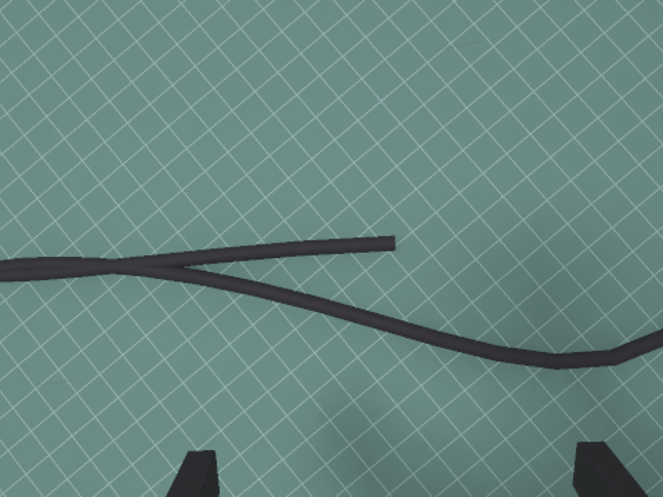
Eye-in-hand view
- depth reading for the point at (590, 131): 24.8 centimetres
- estimated depth of the point at (18, 20): 26.6 centimetres
- camera range to the point at (10, 494): 25.6 centimetres
- distance camera to the point at (311, 336): 25.1 centimetres
